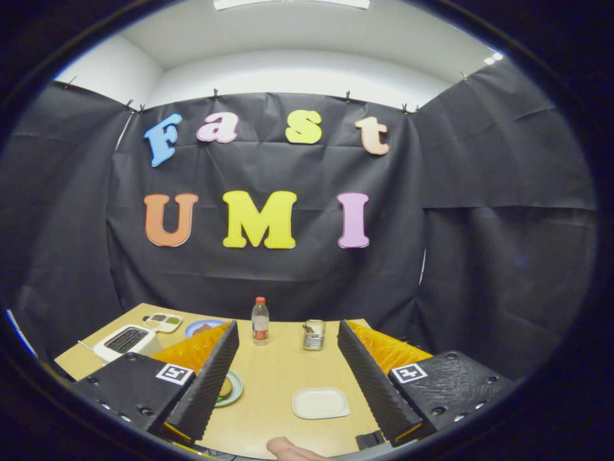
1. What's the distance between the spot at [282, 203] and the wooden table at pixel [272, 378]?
82.7 centimetres
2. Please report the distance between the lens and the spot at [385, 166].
99.0 centimetres
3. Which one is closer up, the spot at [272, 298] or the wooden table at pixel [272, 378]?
The wooden table at pixel [272, 378]
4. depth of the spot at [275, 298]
95.7 centimetres
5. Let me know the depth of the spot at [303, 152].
96.0 centimetres
